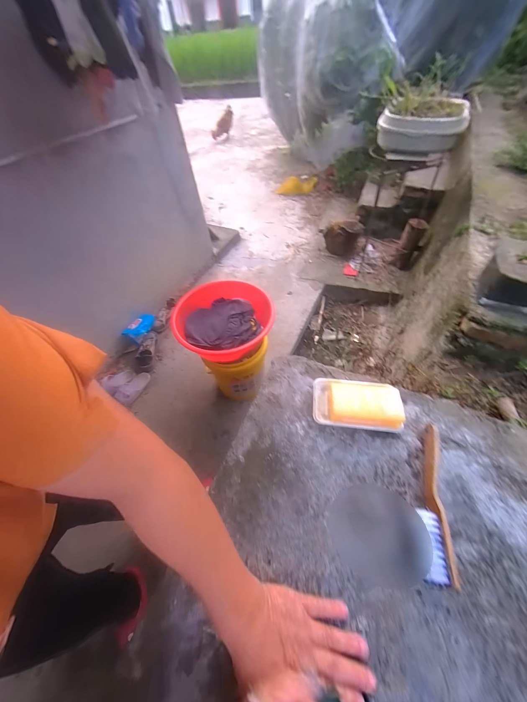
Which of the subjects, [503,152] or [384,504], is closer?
[384,504]

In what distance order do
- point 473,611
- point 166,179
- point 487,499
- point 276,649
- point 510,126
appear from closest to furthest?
1. point 276,649
2. point 473,611
3. point 487,499
4. point 166,179
5. point 510,126

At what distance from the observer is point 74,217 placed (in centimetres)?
106.6

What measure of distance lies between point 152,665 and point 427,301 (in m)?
1.486

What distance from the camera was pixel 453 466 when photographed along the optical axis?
0.384m

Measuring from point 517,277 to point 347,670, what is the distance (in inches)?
37.92

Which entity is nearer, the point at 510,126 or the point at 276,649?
the point at 276,649

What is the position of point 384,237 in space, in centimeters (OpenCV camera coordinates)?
(100.1, -93.5, 199.9)

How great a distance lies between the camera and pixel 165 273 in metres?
1.602

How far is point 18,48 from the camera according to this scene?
708 millimetres

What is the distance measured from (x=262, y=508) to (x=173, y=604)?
0.500 feet

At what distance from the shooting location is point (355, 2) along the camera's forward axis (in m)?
1.606

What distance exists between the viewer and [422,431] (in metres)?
0.414

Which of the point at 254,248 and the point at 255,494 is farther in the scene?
the point at 254,248

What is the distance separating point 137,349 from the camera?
4.653 ft

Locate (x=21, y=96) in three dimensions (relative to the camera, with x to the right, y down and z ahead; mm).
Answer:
(-779, -818, 777)

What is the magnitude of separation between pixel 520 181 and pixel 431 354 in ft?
3.843

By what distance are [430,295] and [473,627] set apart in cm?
124.5

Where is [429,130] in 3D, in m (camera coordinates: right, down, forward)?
(0.748, -0.991, 1.088)

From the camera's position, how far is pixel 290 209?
8.228 ft

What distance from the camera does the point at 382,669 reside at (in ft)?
0.889

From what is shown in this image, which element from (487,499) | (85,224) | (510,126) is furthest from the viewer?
(510,126)

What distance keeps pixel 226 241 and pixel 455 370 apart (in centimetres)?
190.5
